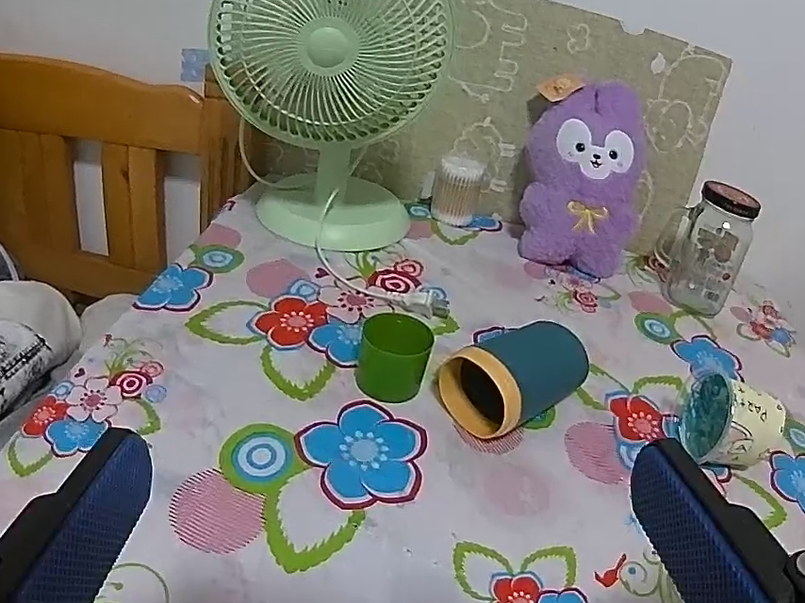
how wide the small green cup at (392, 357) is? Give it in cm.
Around 4.9 centimeters
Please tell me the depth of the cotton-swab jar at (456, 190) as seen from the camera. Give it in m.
Around 0.684 meters
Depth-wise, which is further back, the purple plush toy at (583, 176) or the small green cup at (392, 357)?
The purple plush toy
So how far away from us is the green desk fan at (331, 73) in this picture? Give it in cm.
Around 47.4 centimeters
